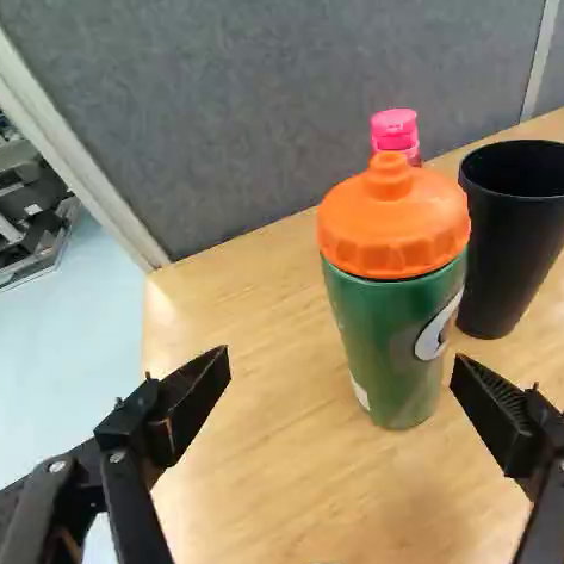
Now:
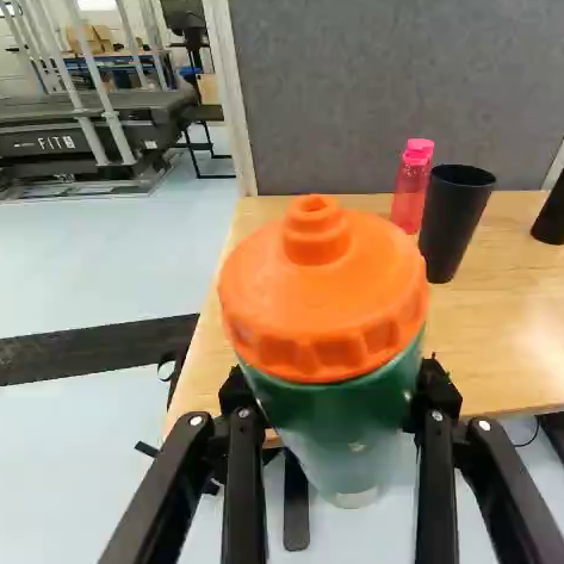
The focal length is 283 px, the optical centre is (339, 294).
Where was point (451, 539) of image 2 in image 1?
on the gripper
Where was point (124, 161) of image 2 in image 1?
[10, 240]
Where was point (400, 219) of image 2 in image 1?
hidden
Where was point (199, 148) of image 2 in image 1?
hidden
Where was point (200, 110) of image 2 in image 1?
hidden
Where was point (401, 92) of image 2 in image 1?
[320, 44]
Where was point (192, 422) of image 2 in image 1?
moved
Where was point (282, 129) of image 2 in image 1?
[163, 158]
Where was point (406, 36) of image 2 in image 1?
out of view
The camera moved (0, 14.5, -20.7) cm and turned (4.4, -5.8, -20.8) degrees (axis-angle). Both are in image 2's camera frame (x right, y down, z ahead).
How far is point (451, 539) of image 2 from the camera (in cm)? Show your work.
Same point in image 1: it moves with the camera, so can't triangulate
Estimated depth ≈ 8.1 cm
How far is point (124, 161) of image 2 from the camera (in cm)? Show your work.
Same point in image 1: (10, 240)
Lens distortion: too large to triangulate
Estimated depth ≈ 212.9 cm
